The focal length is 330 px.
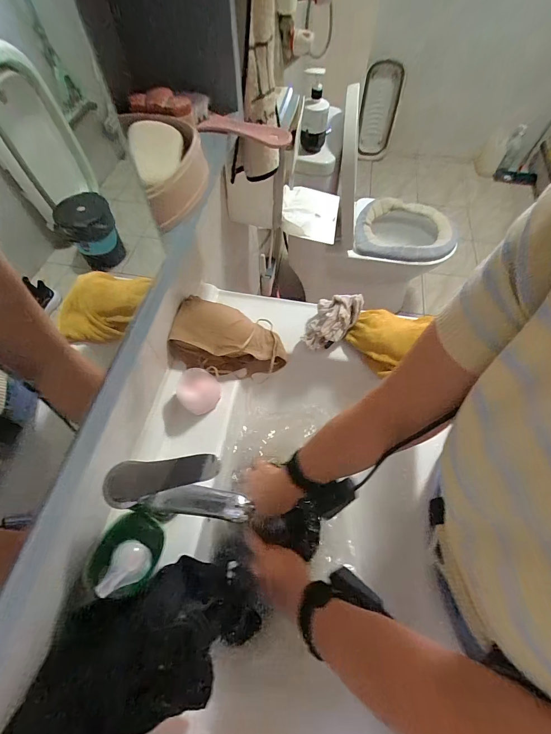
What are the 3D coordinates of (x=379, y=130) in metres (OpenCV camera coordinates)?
(0.648, -1.472, 2.027)

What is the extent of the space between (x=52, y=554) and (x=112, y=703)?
0.165 m

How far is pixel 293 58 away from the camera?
30.56 inches

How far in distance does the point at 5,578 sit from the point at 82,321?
39.0cm

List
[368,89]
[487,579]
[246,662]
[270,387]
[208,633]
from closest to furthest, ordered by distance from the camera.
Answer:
1. [487,579]
2. [208,633]
3. [246,662]
4. [270,387]
5. [368,89]

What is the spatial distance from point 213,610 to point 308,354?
40.0 centimetres

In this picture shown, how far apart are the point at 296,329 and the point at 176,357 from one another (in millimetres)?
240

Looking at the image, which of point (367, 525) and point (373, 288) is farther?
point (373, 288)

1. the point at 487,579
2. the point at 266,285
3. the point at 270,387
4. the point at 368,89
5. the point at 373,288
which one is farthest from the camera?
the point at 368,89

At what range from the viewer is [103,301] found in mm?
586

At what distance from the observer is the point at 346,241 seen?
53.43 inches

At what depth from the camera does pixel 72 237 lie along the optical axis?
152.5cm

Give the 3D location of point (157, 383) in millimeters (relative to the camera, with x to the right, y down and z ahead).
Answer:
(-197, 28, 546)

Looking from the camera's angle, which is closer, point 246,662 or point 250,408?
point 246,662

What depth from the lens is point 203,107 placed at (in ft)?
1.022

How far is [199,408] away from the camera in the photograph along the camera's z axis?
51.7 centimetres

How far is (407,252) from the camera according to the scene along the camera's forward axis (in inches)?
47.97

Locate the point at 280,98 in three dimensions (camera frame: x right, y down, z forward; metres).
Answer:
(0.011, -0.531, 0.645)

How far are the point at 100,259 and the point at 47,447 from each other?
142.9 centimetres

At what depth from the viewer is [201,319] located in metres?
0.541

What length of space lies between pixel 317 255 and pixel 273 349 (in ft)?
2.839

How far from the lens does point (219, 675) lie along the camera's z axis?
423mm

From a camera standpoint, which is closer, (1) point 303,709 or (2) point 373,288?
(1) point 303,709
